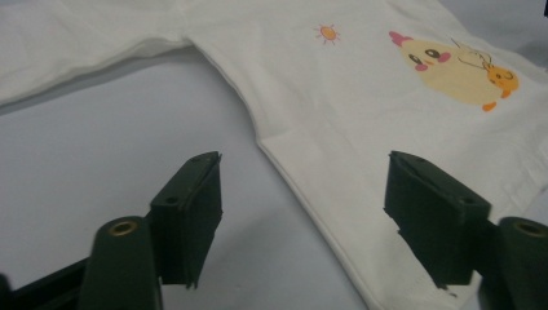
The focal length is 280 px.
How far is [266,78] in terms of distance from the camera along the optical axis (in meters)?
0.201

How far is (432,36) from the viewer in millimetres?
274

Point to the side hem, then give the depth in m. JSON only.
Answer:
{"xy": [304, 194], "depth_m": 0.145}

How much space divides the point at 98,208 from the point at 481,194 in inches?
7.91

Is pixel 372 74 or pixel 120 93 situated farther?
pixel 372 74

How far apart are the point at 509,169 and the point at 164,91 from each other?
226 mm

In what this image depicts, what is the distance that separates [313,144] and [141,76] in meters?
0.121

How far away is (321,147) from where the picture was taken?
16.7 cm

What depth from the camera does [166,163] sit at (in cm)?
14.6

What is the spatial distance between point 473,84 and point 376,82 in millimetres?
91

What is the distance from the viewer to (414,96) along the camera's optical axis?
213mm

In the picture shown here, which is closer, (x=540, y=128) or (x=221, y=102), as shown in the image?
(x=221, y=102)

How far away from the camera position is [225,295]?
4.36 inches

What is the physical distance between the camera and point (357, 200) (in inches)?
5.76

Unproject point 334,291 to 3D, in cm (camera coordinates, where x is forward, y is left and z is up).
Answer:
(11.7, -2.6, -5.8)

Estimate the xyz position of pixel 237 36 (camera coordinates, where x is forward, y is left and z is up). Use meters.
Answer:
(0.212, 0.027, 0.089)

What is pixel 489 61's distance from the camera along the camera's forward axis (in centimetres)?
26.2

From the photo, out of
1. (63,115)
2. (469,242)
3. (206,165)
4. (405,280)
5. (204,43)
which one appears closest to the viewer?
(469,242)
